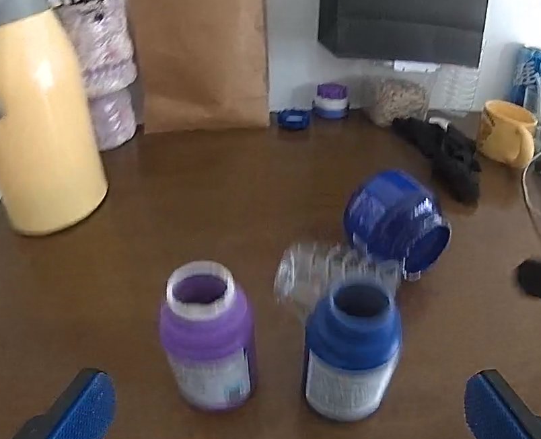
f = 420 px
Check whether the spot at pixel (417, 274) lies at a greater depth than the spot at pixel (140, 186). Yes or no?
no

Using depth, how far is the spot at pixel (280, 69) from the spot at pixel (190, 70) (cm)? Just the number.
16.3

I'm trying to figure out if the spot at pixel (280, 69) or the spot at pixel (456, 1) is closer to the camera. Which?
spot at pixel (456, 1)

